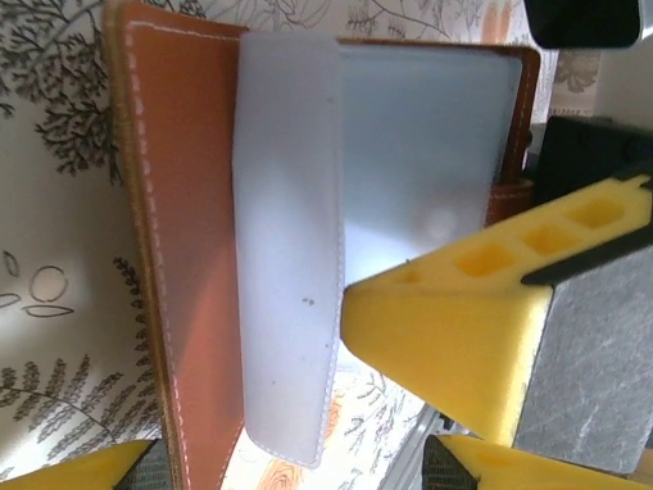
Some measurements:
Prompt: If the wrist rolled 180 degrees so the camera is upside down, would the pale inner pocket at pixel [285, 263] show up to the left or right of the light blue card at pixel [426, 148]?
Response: Right.

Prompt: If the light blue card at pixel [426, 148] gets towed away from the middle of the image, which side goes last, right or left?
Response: Left.

